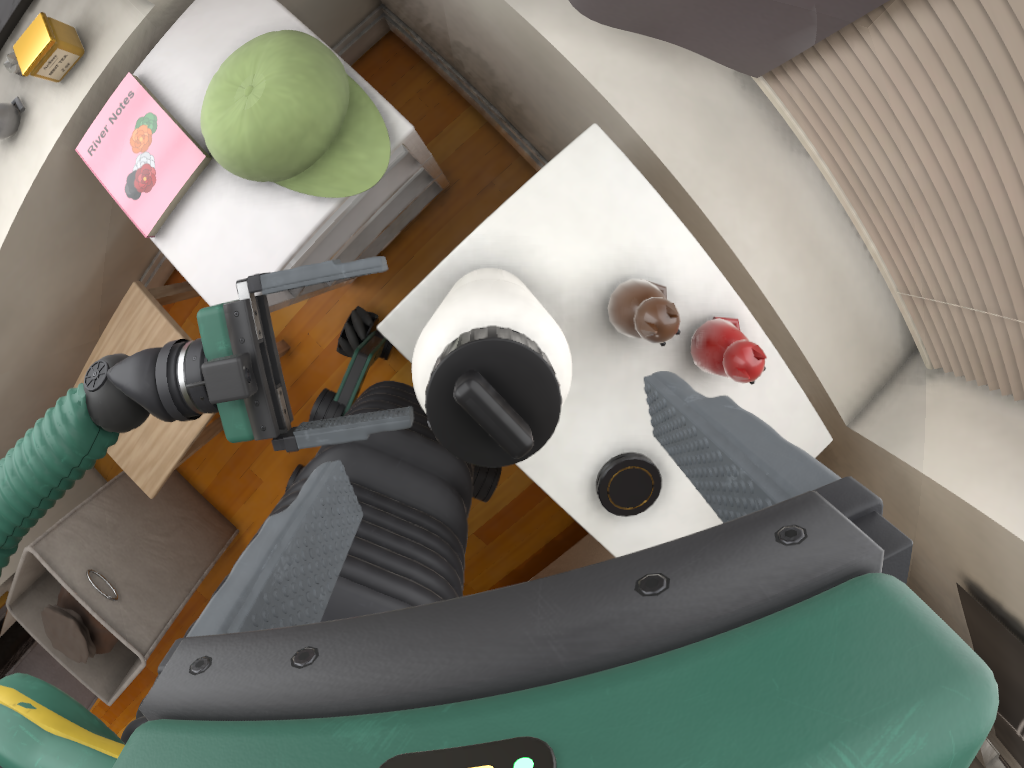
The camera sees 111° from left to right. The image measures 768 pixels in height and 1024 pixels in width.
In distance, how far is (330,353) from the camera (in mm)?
1259

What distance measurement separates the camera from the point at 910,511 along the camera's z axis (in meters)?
0.615

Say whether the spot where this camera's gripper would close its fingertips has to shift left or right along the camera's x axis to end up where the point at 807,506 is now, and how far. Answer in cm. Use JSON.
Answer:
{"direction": "right", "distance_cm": 4.9}

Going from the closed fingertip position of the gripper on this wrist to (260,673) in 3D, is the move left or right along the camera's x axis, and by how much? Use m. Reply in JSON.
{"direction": "left", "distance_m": 0.032}

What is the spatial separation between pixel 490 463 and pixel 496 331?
60mm

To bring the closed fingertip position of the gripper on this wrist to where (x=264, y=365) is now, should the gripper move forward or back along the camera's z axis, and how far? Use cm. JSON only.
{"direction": "forward", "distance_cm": 20.7}

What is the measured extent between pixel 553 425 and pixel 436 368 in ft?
0.189

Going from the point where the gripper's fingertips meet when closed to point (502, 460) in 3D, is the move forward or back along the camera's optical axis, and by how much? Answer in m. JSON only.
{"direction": "forward", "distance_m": 0.053}

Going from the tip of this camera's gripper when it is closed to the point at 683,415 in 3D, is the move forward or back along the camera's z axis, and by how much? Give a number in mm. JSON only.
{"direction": "back", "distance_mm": 44}

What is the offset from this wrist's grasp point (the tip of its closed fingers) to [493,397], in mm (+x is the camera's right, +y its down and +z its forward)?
(-2, -18, 26)

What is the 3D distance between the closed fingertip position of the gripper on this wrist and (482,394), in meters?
0.030

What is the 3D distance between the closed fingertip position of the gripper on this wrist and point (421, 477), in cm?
56.6

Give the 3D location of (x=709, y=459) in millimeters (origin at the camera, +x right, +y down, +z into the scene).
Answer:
(49, 19, 125)

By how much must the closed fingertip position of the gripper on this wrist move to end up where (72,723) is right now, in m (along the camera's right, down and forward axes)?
(-0.304, 0.215, 0.038)

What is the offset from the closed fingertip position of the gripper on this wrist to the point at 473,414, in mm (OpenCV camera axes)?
(-10, -11, 24)

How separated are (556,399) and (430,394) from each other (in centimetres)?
5.5

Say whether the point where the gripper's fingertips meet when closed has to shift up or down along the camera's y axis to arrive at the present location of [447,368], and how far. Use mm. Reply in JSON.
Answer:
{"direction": "up", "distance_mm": 30}

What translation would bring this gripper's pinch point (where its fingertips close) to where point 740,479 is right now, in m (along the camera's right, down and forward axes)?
(0.055, -0.002, -0.078)

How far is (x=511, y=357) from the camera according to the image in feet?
0.737

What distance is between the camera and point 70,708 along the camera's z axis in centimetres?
24.0
